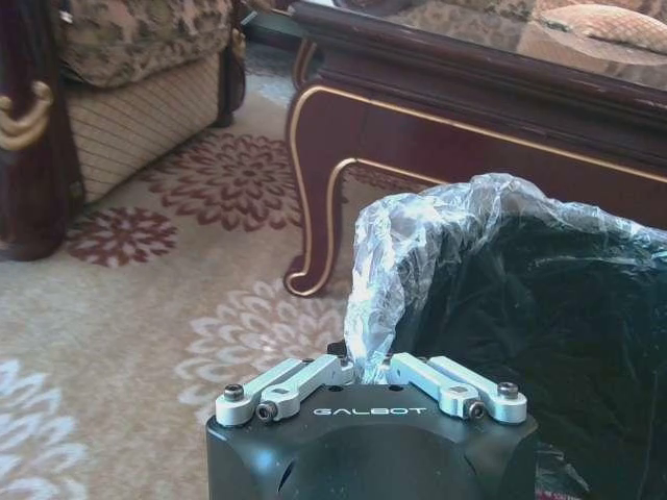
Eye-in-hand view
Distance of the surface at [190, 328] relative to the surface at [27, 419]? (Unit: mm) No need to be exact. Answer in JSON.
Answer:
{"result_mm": 248}
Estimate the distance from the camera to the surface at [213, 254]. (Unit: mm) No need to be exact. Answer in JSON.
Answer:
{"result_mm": 880}
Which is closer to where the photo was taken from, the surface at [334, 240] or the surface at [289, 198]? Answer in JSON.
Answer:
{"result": "surface at [334, 240]"}
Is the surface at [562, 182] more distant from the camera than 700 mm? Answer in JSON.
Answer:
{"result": false}
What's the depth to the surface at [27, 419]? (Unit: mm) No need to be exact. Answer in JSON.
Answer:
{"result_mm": 540}
